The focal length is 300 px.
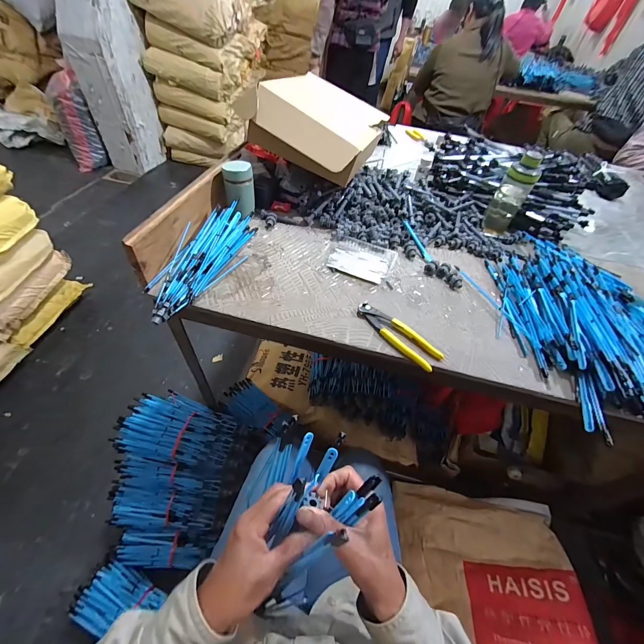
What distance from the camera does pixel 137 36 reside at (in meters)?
1.784

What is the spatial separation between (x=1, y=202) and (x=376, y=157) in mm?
1328

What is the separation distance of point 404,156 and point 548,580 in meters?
1.247

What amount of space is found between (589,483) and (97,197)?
2.752 m

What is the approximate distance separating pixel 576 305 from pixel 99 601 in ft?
4.092

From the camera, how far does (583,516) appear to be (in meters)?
0.980

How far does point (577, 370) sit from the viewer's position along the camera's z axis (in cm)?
49.4

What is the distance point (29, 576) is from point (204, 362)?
76.7cm

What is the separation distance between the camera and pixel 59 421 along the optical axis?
105.3 centimetres

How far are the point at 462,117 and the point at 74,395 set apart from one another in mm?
2214

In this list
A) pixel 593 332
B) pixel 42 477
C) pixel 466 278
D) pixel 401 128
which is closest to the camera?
pixel 593 332

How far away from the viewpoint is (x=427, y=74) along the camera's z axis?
161.3 cm

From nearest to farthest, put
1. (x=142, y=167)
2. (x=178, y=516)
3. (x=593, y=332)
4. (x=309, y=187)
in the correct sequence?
(x=593, y=332) < (x=309, y=187) < (x=178, y=516) < (x=142, y=167)

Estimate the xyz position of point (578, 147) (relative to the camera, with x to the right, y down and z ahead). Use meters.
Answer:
(1.377, -0.935, 1.594)

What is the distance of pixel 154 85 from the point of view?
1.953 metres

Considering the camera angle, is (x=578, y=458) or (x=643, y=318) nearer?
(x=643, y=318)

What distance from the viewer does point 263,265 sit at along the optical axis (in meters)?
0.615

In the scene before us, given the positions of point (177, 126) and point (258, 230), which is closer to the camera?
point (258, 230)

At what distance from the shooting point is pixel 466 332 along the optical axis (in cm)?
54.8

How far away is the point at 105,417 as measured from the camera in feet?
3.568

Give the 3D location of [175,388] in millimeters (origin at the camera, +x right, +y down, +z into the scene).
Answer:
(-591, 270, 1199)

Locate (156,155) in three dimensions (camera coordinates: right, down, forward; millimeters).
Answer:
(-1211, -1218, 2172)

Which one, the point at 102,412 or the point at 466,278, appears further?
the point at 102,412
